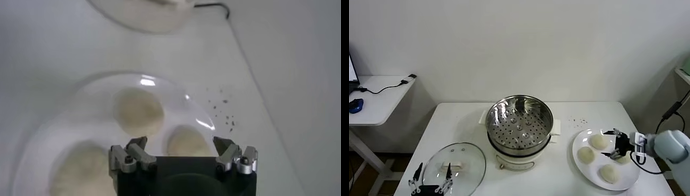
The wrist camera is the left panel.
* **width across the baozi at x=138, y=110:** 8.9cm
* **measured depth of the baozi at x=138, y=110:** 30.6cm
